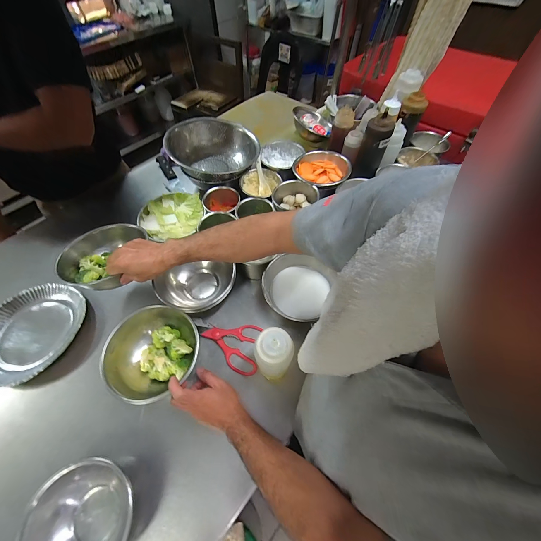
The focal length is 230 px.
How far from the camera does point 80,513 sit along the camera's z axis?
0.365 metres

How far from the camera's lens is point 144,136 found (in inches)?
81.61

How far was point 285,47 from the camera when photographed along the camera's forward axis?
1.586 meters

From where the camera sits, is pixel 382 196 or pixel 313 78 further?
pixel 313 78

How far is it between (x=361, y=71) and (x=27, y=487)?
1.324 meters

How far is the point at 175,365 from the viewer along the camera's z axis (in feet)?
1.436

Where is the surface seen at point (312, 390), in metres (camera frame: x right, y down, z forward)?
(0.062, 0.180, 0.347)

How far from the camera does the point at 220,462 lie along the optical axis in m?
0.410

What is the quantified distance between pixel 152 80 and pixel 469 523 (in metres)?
2.602

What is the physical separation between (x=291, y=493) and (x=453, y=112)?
3.517ft

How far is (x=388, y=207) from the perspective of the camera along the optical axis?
24.0 centimetres

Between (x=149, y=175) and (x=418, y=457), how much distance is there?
924mm

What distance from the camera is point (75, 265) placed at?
19.99 inches

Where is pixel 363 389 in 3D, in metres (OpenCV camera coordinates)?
(0.098, 0.126, 0.245)

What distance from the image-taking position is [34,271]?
2.008 ft

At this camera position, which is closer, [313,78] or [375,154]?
[375,154]

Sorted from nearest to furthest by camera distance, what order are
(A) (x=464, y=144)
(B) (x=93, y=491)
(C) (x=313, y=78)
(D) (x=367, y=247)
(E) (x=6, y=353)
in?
(D) (x=367, y=247), (B) (x=93, y=491), (E) (x=6, y=353), (A) (x=464, y=144), (C) (x=313, y=78)

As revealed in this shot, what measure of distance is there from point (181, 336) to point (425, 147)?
92.4 cm

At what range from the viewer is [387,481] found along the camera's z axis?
0.193 m

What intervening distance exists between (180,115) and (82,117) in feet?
5.154

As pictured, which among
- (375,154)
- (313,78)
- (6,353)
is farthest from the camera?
(313,78)

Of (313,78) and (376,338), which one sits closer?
(376,338)

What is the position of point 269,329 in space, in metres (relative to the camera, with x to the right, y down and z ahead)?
(-0.001, 0.093, 0.365)
